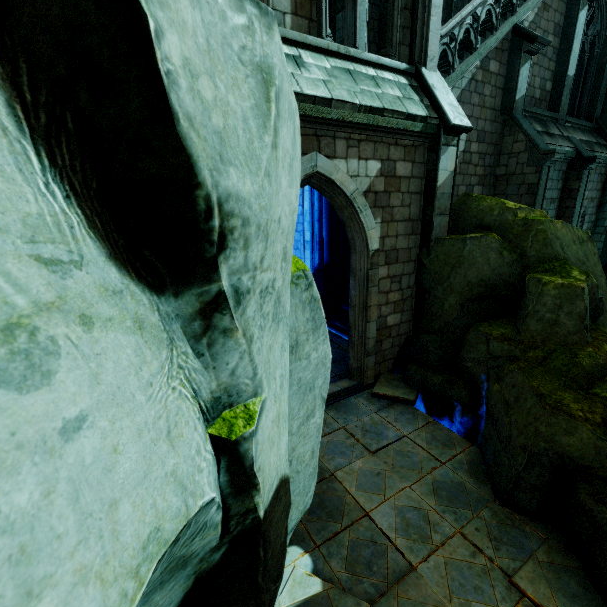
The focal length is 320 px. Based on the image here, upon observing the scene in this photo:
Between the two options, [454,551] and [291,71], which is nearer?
[454,551]

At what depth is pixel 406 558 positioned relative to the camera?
14.0 ft

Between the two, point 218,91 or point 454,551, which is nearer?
point 218,91

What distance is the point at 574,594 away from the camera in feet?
12.3

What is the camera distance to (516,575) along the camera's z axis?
13.1ft

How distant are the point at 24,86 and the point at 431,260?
26.4 ft

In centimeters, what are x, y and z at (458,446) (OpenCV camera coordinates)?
(307, 284, 624)

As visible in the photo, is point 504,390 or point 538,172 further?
point 538,172

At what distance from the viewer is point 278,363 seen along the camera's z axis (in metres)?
2.02

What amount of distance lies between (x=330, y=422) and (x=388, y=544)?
2.73 meters

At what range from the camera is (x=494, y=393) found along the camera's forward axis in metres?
5.99

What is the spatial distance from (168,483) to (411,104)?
806cm

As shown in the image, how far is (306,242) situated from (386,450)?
754cm

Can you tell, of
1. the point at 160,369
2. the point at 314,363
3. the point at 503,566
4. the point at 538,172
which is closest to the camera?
the point at 160,369

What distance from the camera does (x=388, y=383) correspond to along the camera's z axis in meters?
8.09

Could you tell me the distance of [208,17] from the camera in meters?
1.19

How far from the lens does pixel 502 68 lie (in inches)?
402

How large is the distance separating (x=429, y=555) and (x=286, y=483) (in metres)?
3.69

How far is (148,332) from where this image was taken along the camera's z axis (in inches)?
45.7

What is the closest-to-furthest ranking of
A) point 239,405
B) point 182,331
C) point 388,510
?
point 182,331
point 239,405
point 388,510

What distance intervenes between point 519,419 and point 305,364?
3908 mm

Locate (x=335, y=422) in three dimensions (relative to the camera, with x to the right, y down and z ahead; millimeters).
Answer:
(709, 2634, 7018)

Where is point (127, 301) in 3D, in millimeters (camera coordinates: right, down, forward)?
(-602, -5, 1109)
